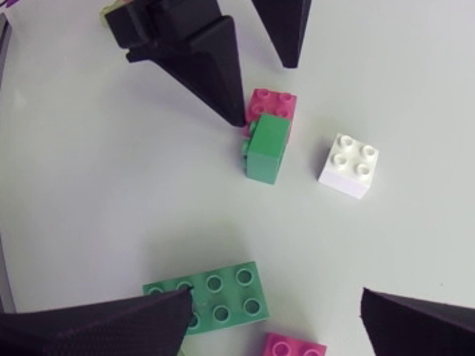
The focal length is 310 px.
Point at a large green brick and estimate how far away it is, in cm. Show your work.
Position in the image: (228, 296)
Edges: (199, 272), (211, 329)
Size in pixels = sqrt((211 - 199)^2 + (329 - 272)^2) = 58 px
Physical size ≈ 3.0 cm
Depth = focal length * physical size / size in pixels = 310 * 3.0 / 58 = 16.0 cm
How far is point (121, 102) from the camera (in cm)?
21.2
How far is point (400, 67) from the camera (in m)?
0.263
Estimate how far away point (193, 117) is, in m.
0.212
